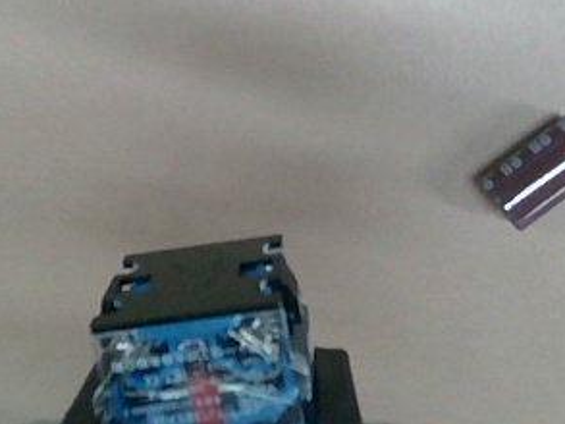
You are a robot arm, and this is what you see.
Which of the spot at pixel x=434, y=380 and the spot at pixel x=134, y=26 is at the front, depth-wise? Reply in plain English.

The spot at pixel x=134, y=26, it seems.

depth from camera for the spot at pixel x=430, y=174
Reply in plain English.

About 363 mm from the camera.

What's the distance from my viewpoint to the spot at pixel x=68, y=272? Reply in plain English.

I'd estimate 385 mm.

